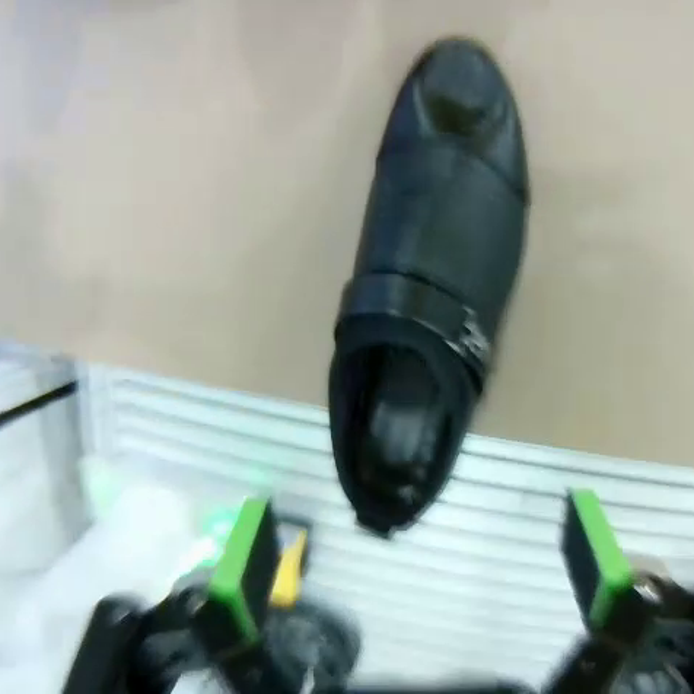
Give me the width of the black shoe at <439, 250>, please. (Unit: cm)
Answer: about 7.9 centimeters
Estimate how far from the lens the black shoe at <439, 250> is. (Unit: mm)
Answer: about 255 millimeters
